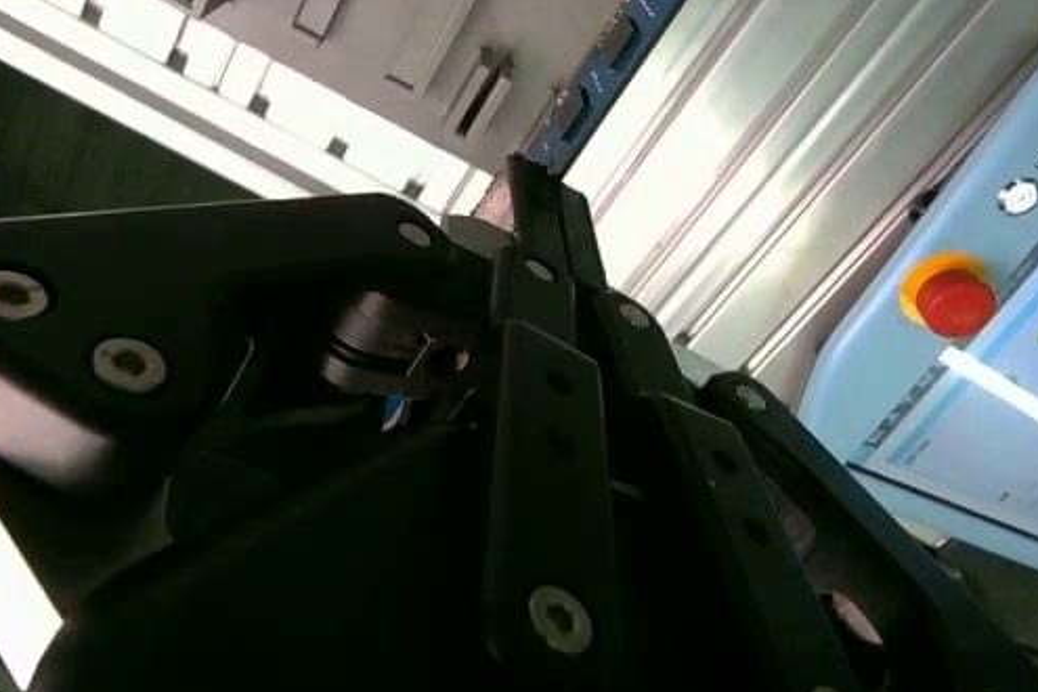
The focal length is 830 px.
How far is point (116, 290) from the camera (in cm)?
7.8
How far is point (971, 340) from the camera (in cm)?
38.2
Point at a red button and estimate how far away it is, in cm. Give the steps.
Pixel: (957, 303)
Edges: (930, 277), (980, 328)
Span in the image = sqrt((980 - 930)**2 + (328 - 277)**2) = 71 px
True span ~ 3.0 cm
Distance from the camera = focal length * true span / span in the image = 830 * 3.0 / 71 = 35.1 cm
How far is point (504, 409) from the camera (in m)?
0.09
